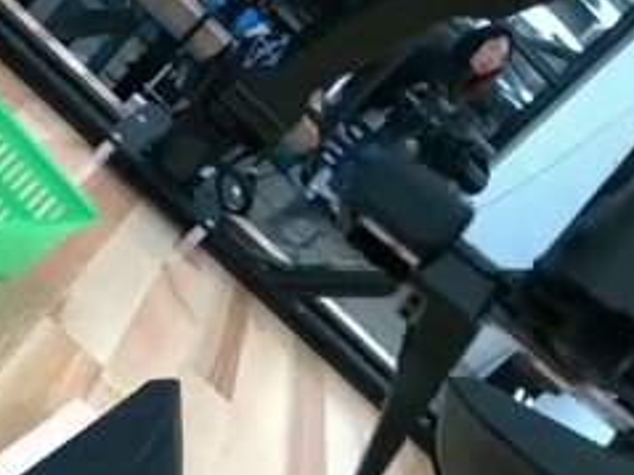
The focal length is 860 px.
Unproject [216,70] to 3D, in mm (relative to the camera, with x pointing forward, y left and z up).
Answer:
(724, 86, 140)

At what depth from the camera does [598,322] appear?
28.0 centimetres

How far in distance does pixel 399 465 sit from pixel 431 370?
0.450 metres

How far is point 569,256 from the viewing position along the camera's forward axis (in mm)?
269

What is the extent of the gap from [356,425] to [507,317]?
43.6 cm

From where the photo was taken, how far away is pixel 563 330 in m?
0.282

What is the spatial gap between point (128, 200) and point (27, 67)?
0.510 feet

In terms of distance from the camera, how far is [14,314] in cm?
43.8

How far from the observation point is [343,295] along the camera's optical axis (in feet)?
2.515

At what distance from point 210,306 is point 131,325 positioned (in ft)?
0.439

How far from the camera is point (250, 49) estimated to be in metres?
0.716

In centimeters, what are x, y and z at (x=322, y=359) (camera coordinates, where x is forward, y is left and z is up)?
(77.5, -0.3, -11.0)

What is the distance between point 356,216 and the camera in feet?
1.016

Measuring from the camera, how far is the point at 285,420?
1.991 ft

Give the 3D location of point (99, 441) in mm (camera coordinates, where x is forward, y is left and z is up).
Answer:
(83, 22, -20)

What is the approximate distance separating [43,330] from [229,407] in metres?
0.150

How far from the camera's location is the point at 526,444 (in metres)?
0.085
